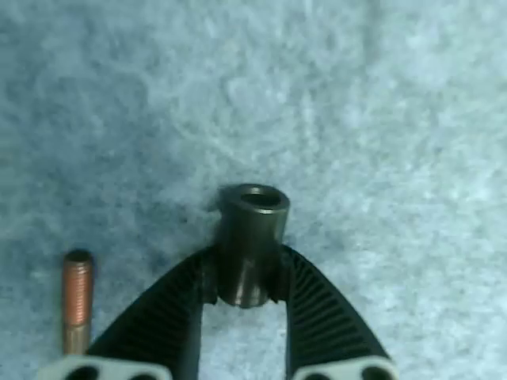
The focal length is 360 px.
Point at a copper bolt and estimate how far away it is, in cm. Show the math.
Pixel: (76, 295)
Edge pixels: (62, 301), (92, 301)
Size in the image = 92 - 62 = 30 px
True size: about 1.0 cm
Depth = focal length * true size / size in the image = 360 * 1.0 / 30 = 12.0 cm
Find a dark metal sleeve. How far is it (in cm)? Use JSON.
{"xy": [253, 226], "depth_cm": 9.9}
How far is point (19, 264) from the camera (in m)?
0.129
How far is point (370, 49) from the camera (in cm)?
8.9
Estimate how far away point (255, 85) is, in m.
0.095
